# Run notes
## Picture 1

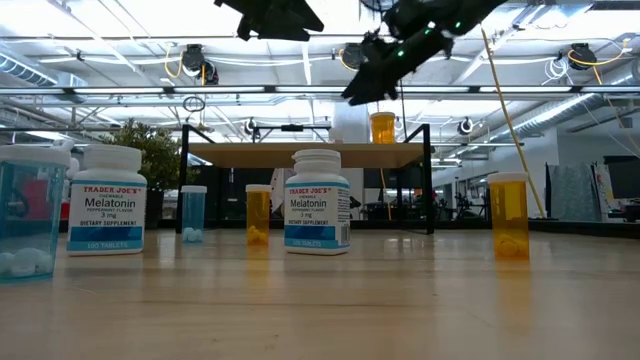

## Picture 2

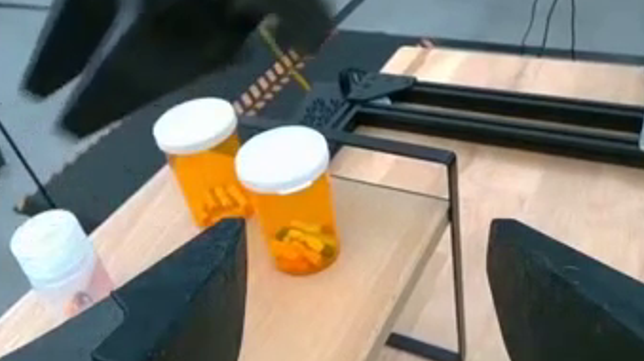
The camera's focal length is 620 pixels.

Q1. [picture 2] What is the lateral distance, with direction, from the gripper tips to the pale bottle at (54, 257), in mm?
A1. Left by 129mm

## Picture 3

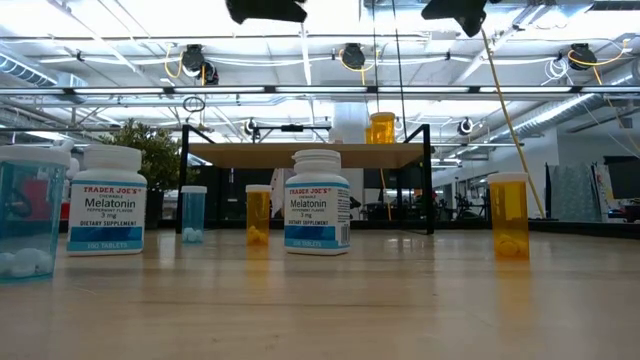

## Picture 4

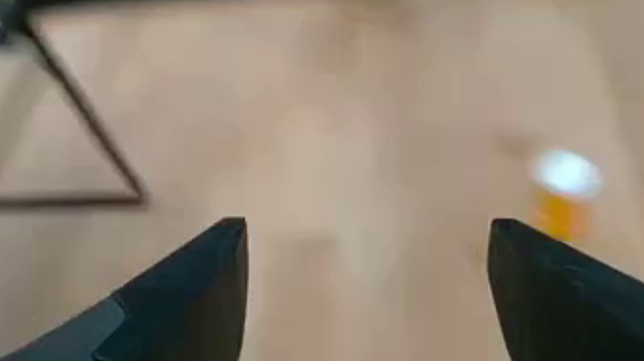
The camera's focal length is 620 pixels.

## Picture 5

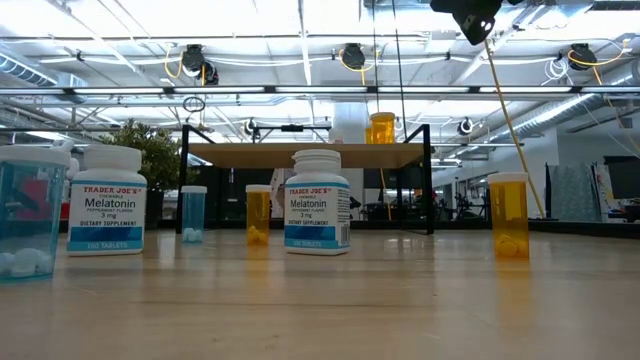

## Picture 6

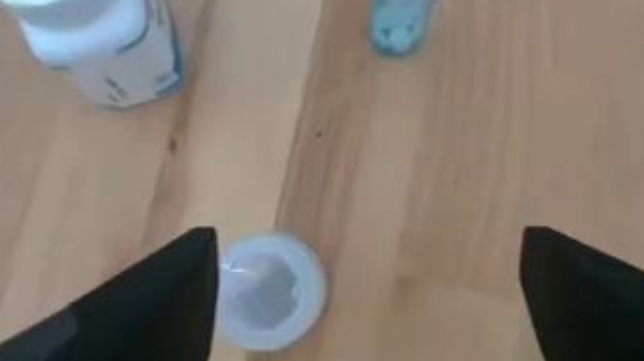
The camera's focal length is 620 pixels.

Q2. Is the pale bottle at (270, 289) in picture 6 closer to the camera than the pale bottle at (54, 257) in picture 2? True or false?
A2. True

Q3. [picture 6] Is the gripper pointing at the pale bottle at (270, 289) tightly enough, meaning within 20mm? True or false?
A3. False

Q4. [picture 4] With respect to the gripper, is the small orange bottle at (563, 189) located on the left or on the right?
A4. Right

